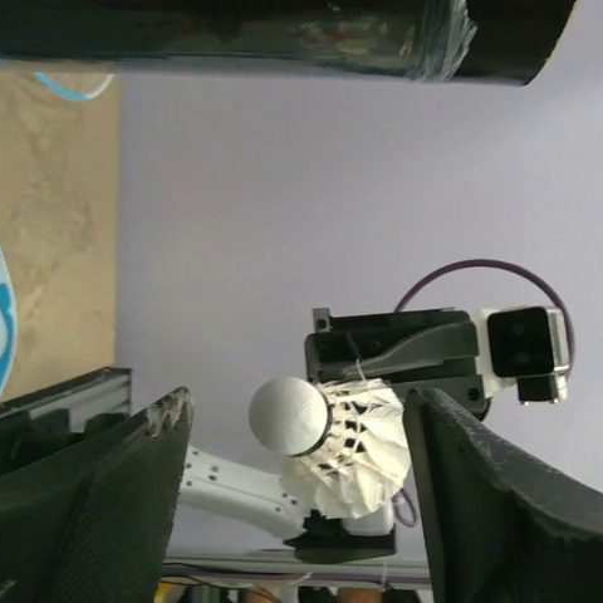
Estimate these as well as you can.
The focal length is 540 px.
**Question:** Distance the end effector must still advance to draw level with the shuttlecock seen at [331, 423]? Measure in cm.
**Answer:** 2.0 cm

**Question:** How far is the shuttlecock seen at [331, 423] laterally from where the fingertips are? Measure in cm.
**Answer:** Right by 0.4 cm

